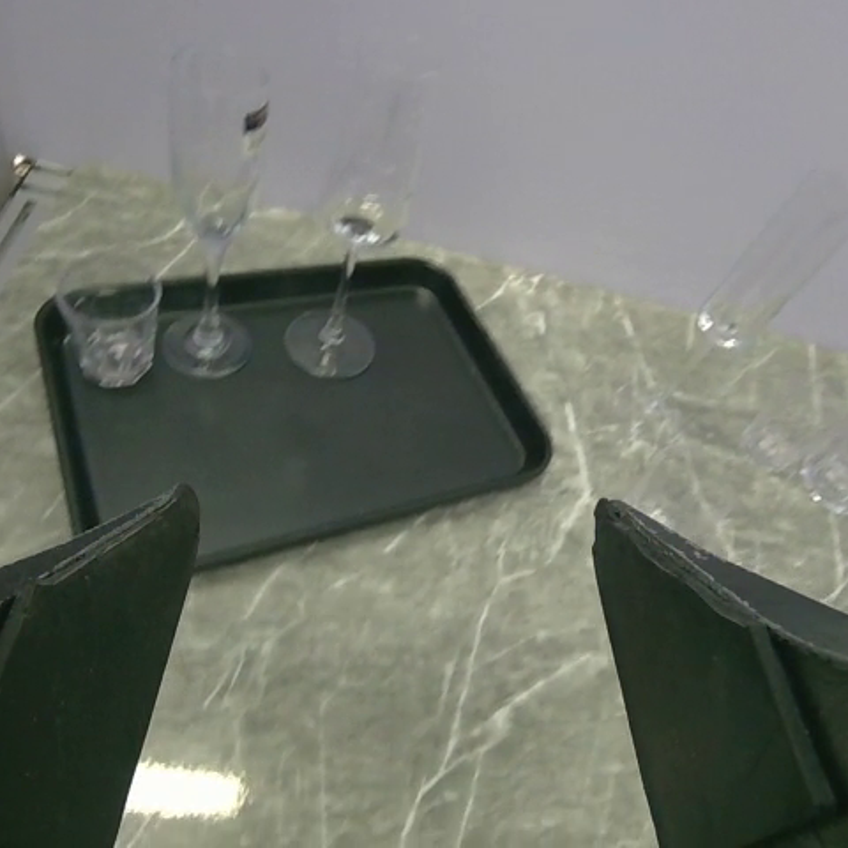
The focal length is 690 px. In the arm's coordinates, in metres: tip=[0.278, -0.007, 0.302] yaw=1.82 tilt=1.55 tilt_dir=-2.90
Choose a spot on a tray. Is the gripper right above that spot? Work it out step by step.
Tray: at (292, 458)
Going straight down, the gripper lands at: (261, 785)
Error right in the image ≈ -0.011 m, after correcting for the viewing angle (in raw pixels, the point is right of the landing spot)
Error up in the image ≈ 0.212 m
Image right, in the arm's axes = (cos(yaw), sin(yaw)) = (cos(1.82), sin(1.82)) = (-0.247, 0.969)
Image up, in the arm's axes = (-sin(yaw), cos(yaw)) = (-0.969, -0.247)
Move = error right · image right + error up · image up = -0.011 · (-0.247, 0.969) + 0.212 · (-0.969, -0.247) = (-0.203, -0.063) m
Goal = tip + move = (0.278, -0.007) + (-0.203, -0.063) = (0.075, -0.070) m
Length of the move = √((-0.203)² + (-0.063)²) = 0.213 m
Lined up (within 0.02 m)? 0.213 ≥ 0.02, so no
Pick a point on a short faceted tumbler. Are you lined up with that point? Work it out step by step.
Short faceted tumbler: at (108, 295)
Going straight down, the gripper lands at: (261, 785)
Error right in the image ≈ -0.159 m
Error up in the image ≈ 0.295 m
Image right, in the arm's axes = (cos(yaw), sin(yaw)) = (cos(1.82), sin(1.82)) = (-0.247, 0.969)
Image up, in the arm's axes = (-sin(yaw), cos(yaw)) = (-0.969, -0.247)
Move = error right · image right + error up · image up = -0.159 · (-0.247, 0.969) + 0.295 · (-0.969, -0.247) = (-0.247, -0.227) m
Goal = tip + move = (0.278, -0.007) + (-0.247, -0.227) = (0.031, -0.234) m
Length of the move = √((-0.247)² + (-0.227)²) = 0.335 m
Lined up (within 0.02 m)? 0.335 ≥ 0.02, so no
